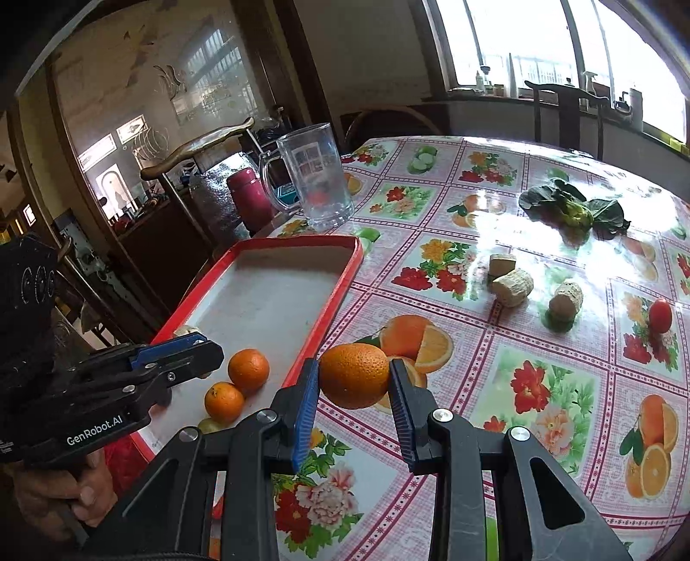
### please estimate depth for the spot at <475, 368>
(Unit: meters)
Somewhere near 0.181 meters.

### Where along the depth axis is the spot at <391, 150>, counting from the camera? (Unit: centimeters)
It's roughly 46.9 centimeters from the lens.

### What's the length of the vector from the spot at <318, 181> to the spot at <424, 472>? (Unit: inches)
Close to 14.3 inches.

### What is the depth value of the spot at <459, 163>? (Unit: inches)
Roughly 15.5 inches from the viewpoint.

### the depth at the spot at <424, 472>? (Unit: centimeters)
Approximately 6.6 centimeters.

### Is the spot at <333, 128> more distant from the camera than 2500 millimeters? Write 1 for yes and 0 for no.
0

